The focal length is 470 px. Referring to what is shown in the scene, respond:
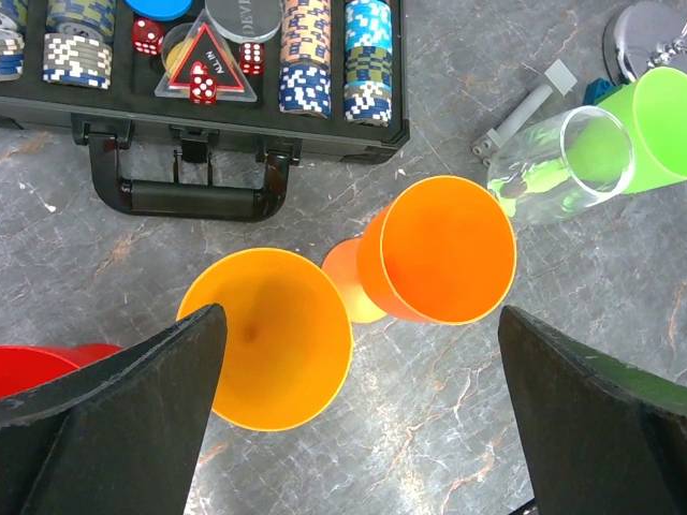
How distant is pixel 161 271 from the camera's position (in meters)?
0.366

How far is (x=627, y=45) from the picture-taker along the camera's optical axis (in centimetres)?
51.9

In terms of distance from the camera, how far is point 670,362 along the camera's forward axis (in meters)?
0.489

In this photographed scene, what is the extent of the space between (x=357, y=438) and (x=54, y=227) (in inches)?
11.23

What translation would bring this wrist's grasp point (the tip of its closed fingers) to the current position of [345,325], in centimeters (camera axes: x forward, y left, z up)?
(8.2, 0.6, -1.5)

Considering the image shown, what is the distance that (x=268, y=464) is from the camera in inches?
14.36

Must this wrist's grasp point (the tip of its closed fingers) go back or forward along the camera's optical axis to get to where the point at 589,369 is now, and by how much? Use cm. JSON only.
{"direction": "back", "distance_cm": 5.9}

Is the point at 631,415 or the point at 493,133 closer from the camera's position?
the point at 631,415

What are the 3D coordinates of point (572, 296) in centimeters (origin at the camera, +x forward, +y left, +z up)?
(46.7, -23.8, -4.1)

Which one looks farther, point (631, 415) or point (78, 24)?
point (78, 24)

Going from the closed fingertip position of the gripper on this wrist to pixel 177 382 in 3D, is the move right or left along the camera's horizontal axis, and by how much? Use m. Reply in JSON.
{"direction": "left", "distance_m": 0.046}

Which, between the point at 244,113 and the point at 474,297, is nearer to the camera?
the point at 474,297

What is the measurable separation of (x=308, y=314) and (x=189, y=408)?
0.427ft

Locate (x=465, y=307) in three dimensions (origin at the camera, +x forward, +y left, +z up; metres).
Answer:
(0.267, -0.071, -0.029)

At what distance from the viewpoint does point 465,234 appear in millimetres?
289

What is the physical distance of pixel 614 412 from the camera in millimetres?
77

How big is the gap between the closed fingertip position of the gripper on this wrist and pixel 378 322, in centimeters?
26.1

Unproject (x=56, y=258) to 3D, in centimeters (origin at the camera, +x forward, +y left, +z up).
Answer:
(34.8, 20.8, 0.0)

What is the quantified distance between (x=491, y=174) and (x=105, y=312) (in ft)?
1.003

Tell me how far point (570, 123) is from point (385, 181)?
18.0 centimetres

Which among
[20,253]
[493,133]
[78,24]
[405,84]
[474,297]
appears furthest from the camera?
[493,133]

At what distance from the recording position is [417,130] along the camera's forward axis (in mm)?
445

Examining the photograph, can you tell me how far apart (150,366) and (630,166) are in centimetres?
29.6

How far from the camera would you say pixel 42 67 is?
314 millimetres

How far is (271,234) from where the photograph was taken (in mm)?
392

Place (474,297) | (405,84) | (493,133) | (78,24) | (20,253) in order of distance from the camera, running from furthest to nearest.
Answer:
1. (493,133)
2. (405,84)
3. (20,253)
4. (78,24)
5. (474,297)

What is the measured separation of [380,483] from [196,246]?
247mm
